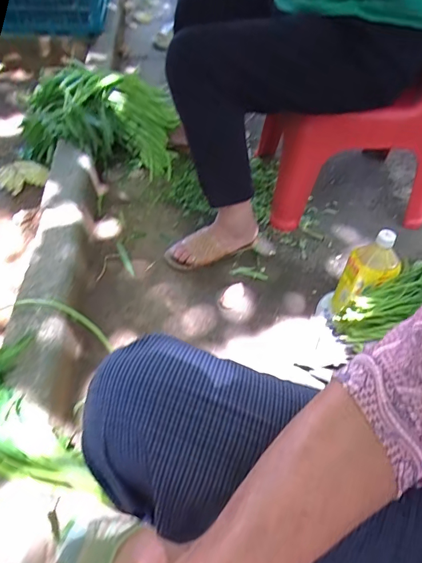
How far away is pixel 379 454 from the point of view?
0.208 m

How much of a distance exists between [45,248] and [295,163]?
646 millimetres

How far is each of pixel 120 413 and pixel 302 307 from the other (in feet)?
2.340

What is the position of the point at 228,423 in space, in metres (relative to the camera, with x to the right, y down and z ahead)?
(0.011, 0.087, 0.253)

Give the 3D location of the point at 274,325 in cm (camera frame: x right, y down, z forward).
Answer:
(13.6, 9.4, 88.8)

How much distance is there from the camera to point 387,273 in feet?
2.575

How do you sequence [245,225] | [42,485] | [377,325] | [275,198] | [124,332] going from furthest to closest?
[275,198]
[245,225]
[124,332]
[377,325]
[42,485]

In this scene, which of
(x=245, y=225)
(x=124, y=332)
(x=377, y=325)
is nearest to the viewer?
(x=377, y=325)

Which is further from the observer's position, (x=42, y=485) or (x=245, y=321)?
(x=245, y=321)

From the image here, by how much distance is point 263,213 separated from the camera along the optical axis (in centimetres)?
111.7

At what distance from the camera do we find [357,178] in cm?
128.3

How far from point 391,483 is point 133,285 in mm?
787

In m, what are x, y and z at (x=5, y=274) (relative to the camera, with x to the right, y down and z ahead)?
(-0.456, -0.015, 0.913)

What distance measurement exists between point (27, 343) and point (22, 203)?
22.74 inches

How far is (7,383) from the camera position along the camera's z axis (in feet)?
2.012

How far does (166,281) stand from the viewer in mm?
945

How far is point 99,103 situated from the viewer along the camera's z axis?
3.608 ft

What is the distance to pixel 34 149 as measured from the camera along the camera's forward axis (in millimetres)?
1176

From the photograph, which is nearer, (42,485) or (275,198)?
(42,485)

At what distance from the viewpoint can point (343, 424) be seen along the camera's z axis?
0.703 feet

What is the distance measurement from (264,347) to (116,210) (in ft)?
1.815

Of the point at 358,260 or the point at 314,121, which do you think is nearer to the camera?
the point at 358,260

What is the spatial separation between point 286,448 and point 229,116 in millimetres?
713
